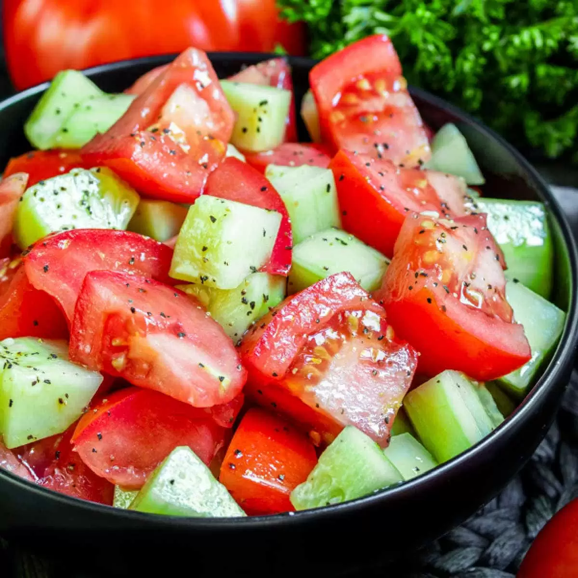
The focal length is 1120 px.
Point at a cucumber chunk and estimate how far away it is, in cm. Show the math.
Position in the image: (74, 204)
Opposite edges: (14, 219), (135, 191)
Span in pixels = √((135 − 14)² + (219 − 191)²) = 124 px
Physical span ≈ 3.3 cm
Depth = focal length × physical span / span in pixels = 1120 × 3.3 / 124 = 29.8 cm
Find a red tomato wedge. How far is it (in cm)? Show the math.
Position in the image: (155, 338)
Opposite edges: (78, 298), (242, 385)
Span in pixels = √((242 − 78)² + (385 − 298)²) = 186 px
Physical span ≈ 4.4 cm
Depth = focal length × physical span / span in pixels = 1120 × 4.4 / 186 = 26.5 cm
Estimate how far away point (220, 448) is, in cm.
27.7
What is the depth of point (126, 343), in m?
0.268
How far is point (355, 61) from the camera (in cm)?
34.9
